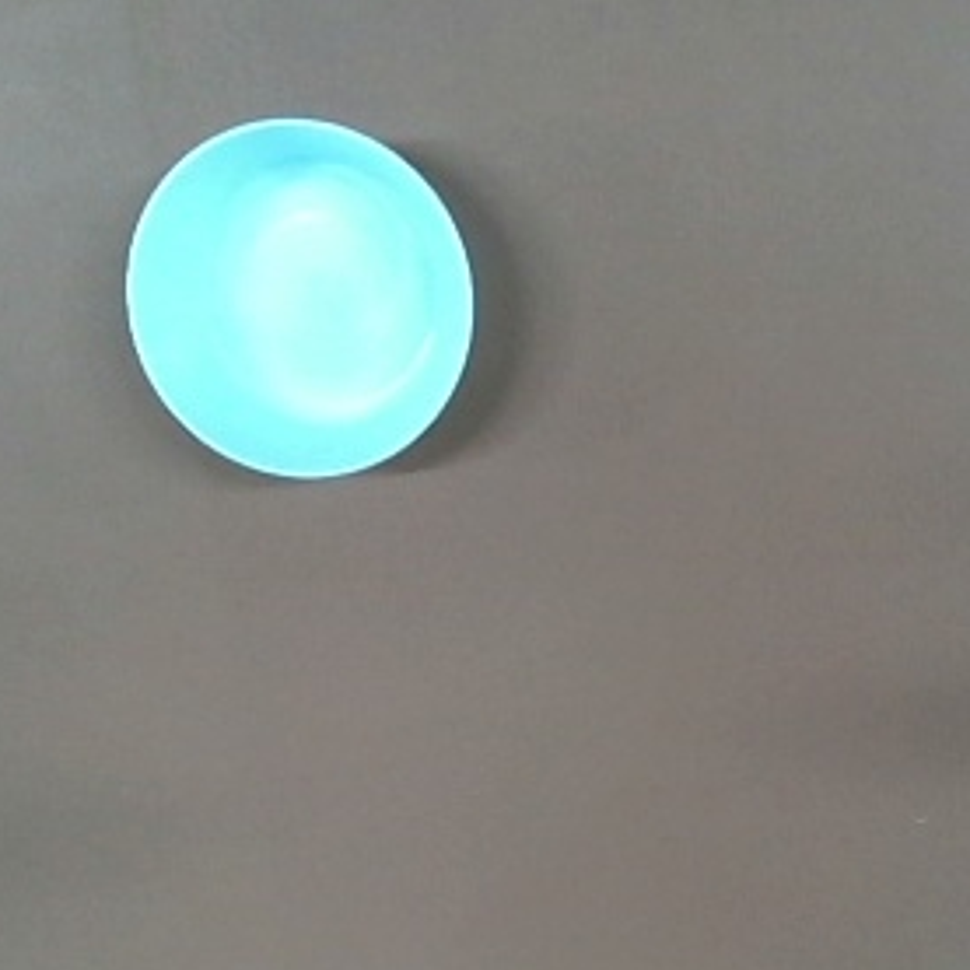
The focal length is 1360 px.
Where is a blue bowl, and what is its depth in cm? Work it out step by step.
Position in the image: (299, 285)
Opposite edges: (299, 120), (299, 477)
Apparent size = 477 - 120 = 357 px
Real size ≈ 12.3 cm
Depth = focal length * real size / apparent size = 1360 * 12.3 / 357 = 46.9 cm
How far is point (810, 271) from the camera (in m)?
0.498
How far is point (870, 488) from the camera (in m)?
0.524
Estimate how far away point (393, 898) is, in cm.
58.9
